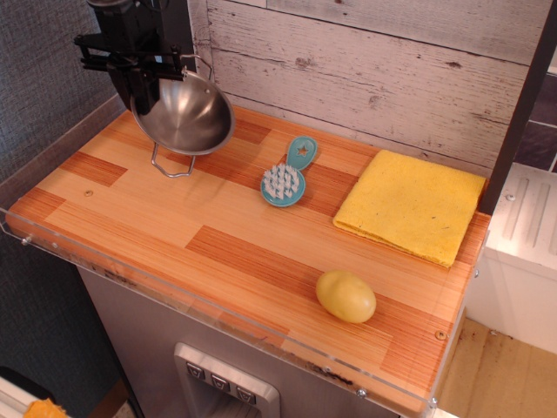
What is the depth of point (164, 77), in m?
0.47
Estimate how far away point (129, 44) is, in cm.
44.4
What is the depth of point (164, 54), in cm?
44.6
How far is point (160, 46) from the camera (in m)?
0.45
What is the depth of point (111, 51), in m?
0.46
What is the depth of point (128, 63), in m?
0.47
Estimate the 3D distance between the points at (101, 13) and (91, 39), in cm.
4.5
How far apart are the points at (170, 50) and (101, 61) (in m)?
0.07
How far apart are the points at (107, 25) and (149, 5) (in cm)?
4.3
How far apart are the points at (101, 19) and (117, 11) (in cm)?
2.0
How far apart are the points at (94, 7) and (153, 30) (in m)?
0.06
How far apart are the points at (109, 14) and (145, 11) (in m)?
0.04
